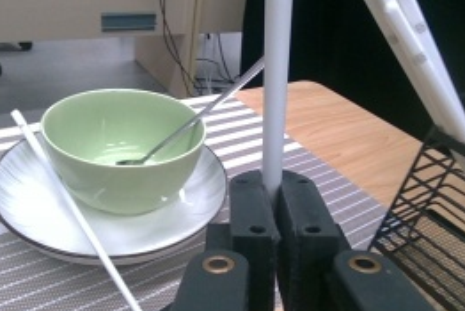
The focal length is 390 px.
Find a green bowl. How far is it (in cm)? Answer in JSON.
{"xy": [105, 125], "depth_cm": 33.5}
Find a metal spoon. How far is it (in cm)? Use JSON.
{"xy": [252, 70], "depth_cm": 31.1}
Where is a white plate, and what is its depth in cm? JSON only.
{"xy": [139, 239], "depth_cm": 28.7}
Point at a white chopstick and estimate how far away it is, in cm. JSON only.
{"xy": [16, 114], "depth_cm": 33.7}
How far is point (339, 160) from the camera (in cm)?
43.7
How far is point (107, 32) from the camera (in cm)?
139.6
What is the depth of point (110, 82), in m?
1.815
